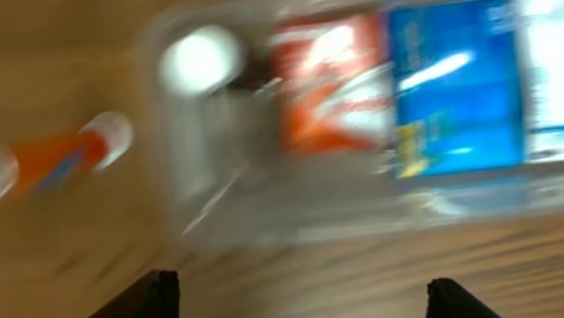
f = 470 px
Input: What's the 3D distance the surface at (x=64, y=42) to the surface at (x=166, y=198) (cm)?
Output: about 14.0 centimetres
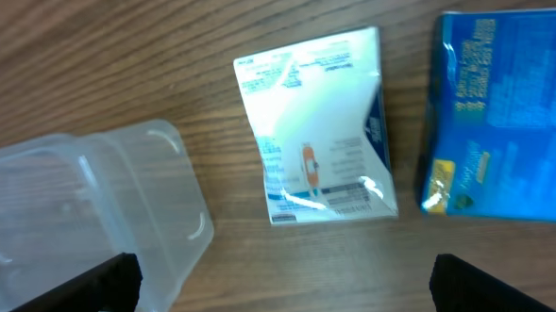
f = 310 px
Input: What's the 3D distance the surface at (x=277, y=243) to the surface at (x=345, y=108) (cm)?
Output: about 13.6 centimetres
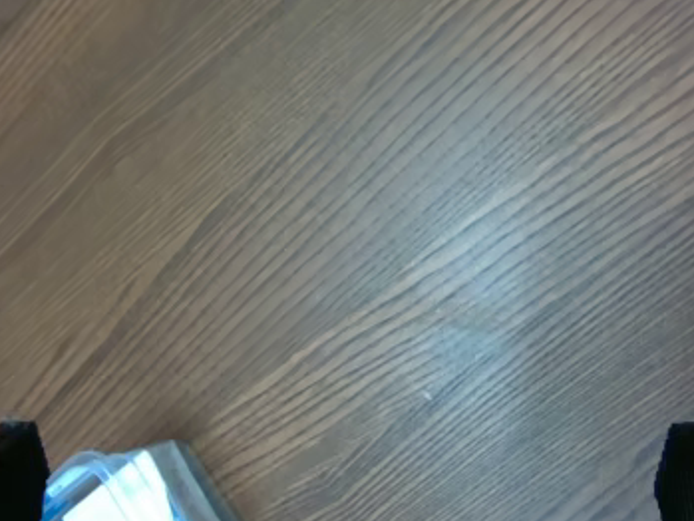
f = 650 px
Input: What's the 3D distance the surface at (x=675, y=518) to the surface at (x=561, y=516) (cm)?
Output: about 32.5 centimetres
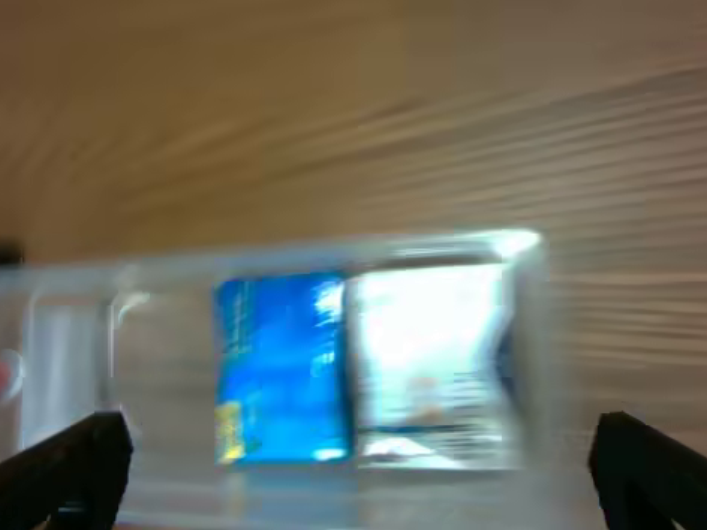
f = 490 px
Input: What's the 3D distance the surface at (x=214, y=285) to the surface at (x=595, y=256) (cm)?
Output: about 25.1 centimetres
